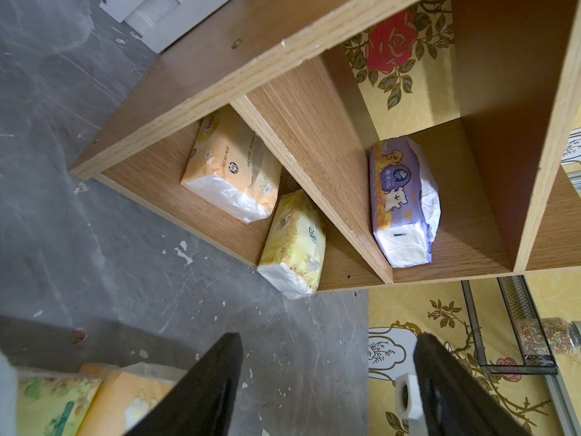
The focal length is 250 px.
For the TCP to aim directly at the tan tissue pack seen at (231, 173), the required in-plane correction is 93mm left and 2mm up.
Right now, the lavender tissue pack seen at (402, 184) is 233mm from the gripper tips.
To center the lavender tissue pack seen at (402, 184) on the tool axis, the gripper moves 93mm right and 23mm down.
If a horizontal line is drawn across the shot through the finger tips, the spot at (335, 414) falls below it.
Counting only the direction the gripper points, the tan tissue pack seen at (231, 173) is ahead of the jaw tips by 177mm.
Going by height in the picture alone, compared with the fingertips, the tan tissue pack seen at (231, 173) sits higher.
